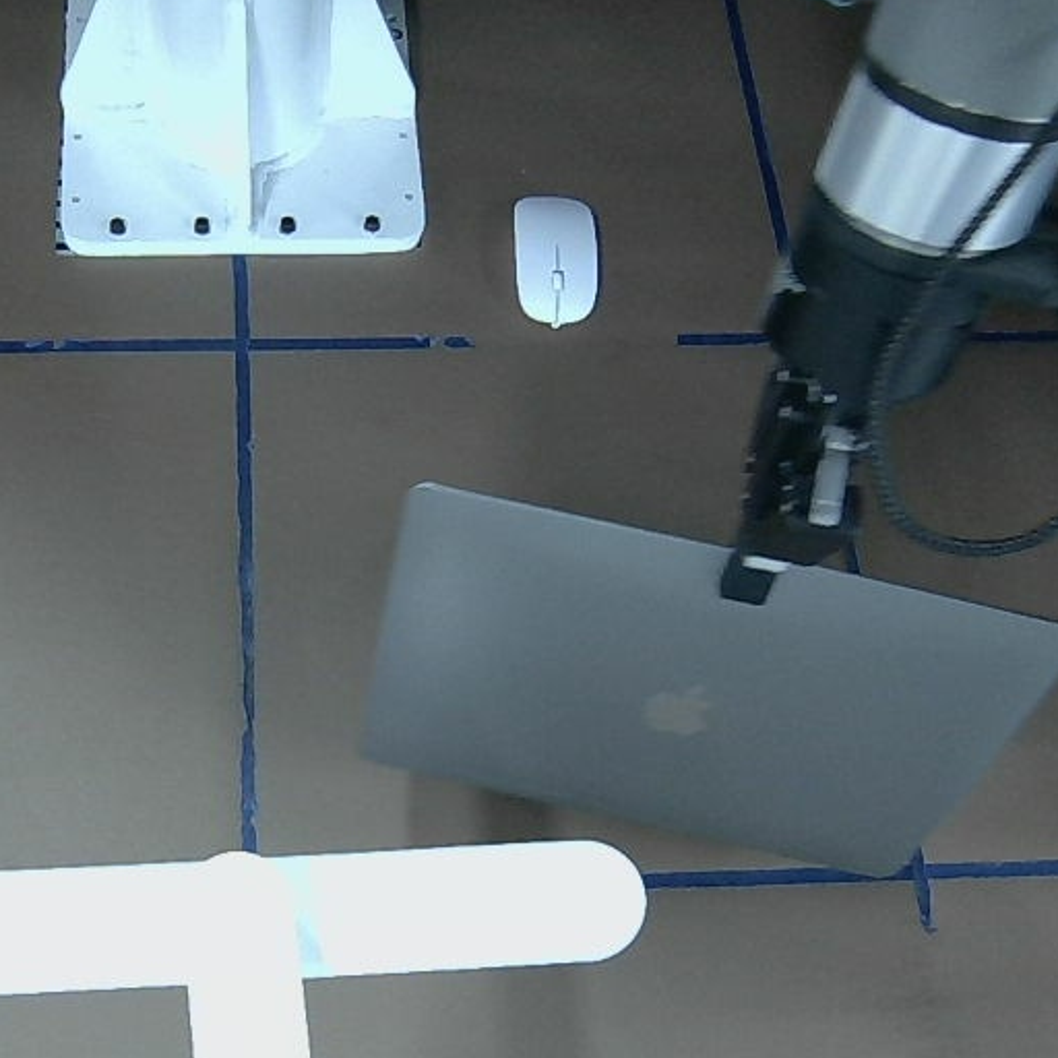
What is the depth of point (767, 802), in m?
0.745
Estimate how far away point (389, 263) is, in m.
1.030
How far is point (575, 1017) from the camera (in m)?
0.814
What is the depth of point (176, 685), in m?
0.886
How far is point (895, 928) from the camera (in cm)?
84.5
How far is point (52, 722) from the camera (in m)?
0.878
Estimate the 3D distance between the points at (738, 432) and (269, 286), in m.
0.346
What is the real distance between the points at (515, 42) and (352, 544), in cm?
48.5
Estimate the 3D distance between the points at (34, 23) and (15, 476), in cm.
42.2
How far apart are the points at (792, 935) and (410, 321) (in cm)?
49.6
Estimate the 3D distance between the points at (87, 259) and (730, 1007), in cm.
66.7
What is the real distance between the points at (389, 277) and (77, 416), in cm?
24.8
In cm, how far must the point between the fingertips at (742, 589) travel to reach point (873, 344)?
15.4
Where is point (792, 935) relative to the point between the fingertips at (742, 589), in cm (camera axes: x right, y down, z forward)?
8.5, 18.5, 20.2
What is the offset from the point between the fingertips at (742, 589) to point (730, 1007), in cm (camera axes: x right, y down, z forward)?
4.2, 22.3, 17.7
